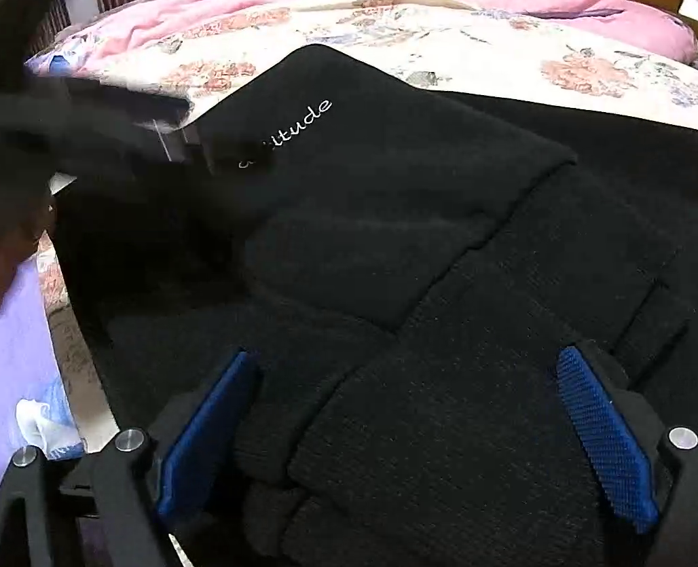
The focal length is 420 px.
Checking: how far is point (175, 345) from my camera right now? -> 6.0 inches
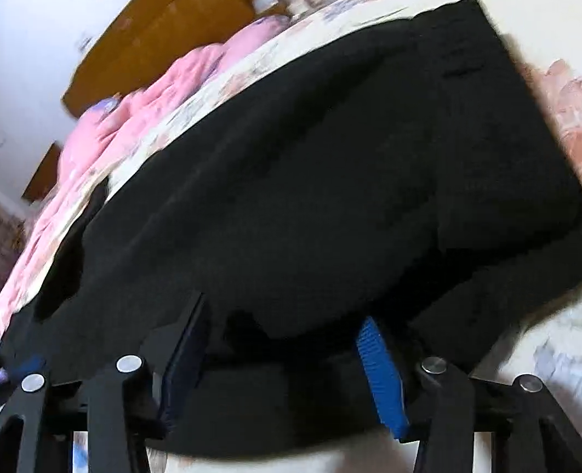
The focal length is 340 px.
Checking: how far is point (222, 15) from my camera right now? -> 57.0 inches
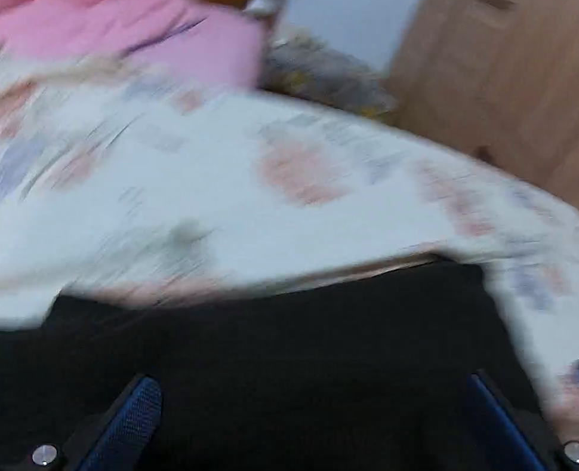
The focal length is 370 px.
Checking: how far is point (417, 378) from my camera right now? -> 7.7 inches
